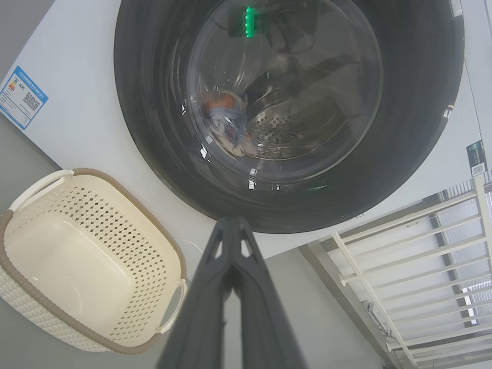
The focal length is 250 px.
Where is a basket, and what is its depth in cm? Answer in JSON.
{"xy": [85, 268], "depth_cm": 48.4}
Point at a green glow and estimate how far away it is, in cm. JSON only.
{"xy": [249, 34], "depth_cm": 35.7}
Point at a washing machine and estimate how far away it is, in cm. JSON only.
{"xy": [287, 113], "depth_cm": 42.6}
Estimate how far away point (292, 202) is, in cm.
45.2
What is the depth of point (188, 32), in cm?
33.8
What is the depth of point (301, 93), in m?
0.402
